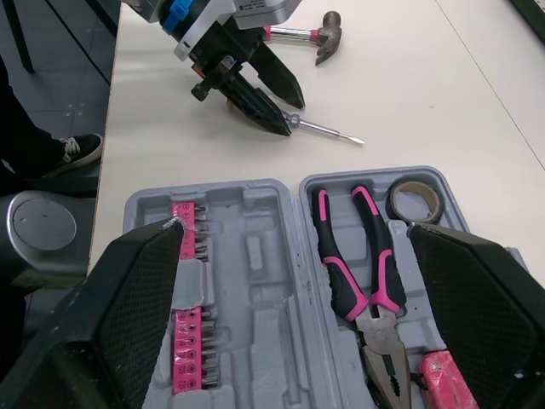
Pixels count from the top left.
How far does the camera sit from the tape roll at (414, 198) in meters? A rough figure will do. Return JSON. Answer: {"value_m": 0.27}
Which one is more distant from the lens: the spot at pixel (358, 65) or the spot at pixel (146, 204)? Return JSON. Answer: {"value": "spot at pixel (358, 65)"}
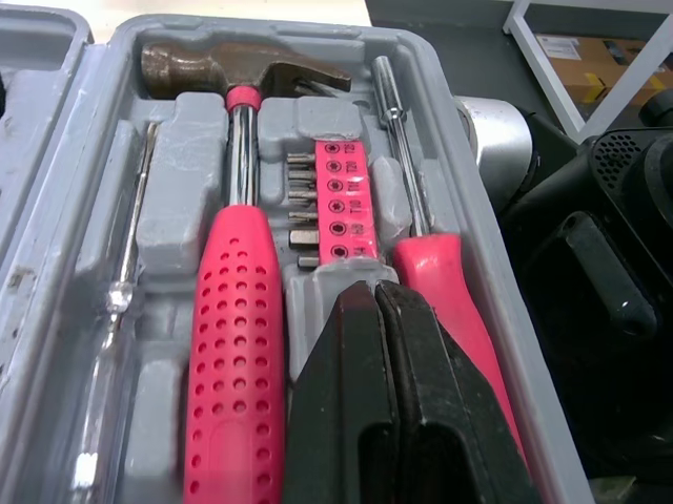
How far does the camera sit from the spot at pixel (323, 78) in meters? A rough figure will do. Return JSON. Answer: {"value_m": 0.15}
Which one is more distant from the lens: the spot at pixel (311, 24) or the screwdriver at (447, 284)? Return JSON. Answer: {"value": "spot at pixel (311, 24)"}
